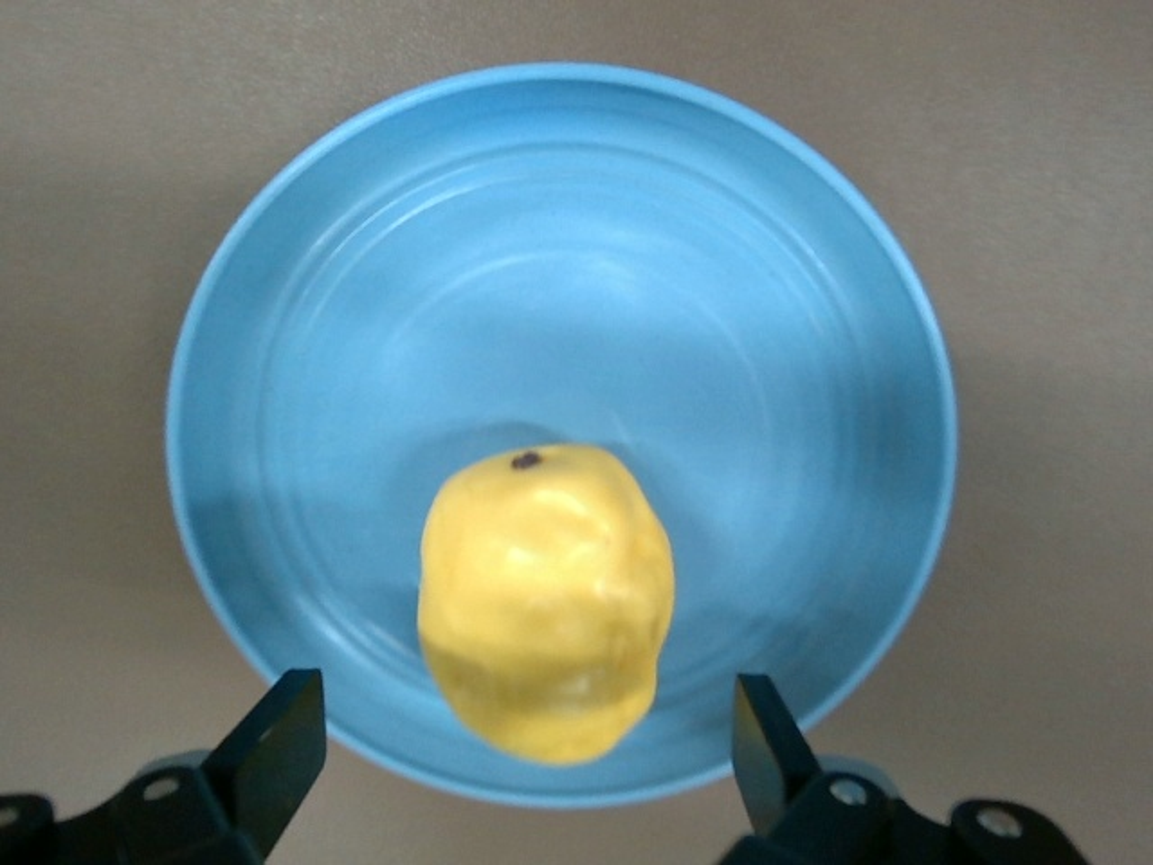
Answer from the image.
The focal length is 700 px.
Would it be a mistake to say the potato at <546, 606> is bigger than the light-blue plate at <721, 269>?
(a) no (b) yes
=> b
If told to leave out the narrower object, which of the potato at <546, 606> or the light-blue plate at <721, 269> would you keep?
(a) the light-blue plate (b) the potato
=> a
